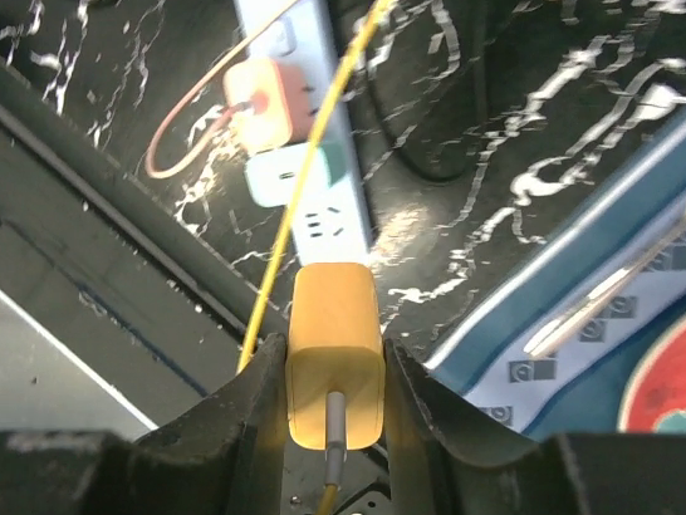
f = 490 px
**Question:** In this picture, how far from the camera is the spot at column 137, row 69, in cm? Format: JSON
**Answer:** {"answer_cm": 33}

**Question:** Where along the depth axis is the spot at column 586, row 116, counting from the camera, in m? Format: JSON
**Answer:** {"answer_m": 0.28}

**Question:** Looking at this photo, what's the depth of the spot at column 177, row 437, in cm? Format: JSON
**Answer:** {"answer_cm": 7}

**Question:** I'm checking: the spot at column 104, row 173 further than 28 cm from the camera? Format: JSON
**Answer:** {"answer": true}

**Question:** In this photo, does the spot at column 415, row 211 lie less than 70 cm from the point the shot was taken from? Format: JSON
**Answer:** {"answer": true}

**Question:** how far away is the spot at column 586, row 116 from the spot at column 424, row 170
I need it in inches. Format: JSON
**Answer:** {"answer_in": 4}

